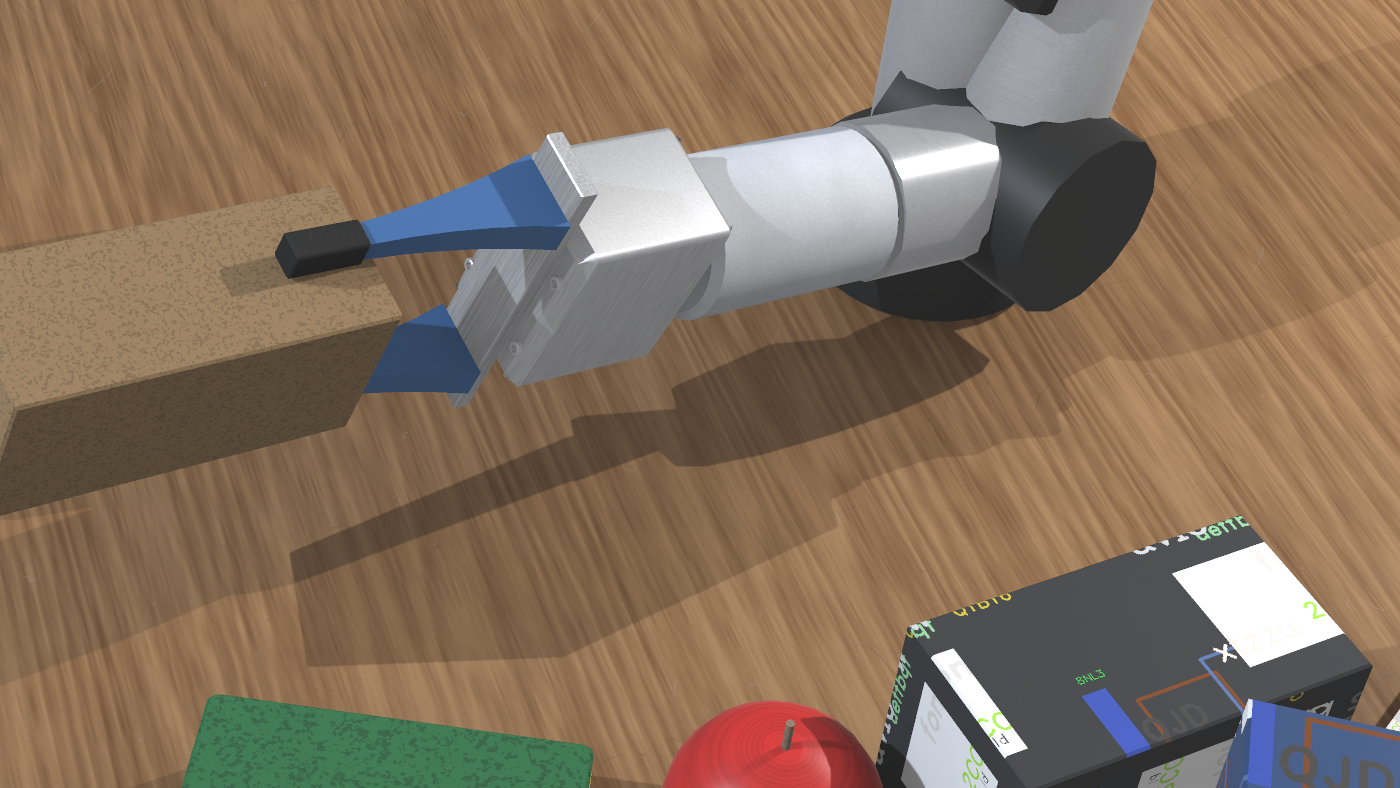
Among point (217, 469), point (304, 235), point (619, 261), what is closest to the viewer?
point (304, 235)

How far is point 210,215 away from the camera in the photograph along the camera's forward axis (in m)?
0.76

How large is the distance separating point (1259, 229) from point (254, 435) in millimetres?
431

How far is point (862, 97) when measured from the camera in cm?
107.1

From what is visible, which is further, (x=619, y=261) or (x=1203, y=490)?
(x=1203, y=490)

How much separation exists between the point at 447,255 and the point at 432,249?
20.1cm

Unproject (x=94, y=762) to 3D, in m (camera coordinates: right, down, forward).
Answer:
(-0.176, 0.107, 0.797)

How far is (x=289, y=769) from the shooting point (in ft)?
2.51

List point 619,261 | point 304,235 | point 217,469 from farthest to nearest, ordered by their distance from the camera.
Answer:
point 217,469
point 619,261
point 304,235

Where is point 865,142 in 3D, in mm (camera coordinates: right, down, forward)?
(54, -81, 888)

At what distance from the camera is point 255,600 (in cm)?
84.9

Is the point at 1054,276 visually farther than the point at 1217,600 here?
Yes

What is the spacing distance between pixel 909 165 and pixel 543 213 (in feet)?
0.50

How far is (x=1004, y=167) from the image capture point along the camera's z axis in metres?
0.91

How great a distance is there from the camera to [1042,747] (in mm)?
737

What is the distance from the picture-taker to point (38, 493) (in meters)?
0.74

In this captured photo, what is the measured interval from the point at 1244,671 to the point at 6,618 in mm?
368

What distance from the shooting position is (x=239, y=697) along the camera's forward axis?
0.78 m

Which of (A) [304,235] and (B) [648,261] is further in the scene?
(B) [648,261]

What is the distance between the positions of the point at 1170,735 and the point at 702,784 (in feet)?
0.42

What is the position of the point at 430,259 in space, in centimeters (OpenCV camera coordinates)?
(-9.6, -4.8, 97.4)

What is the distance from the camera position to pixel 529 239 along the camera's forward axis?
789mm

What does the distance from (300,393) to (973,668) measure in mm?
202
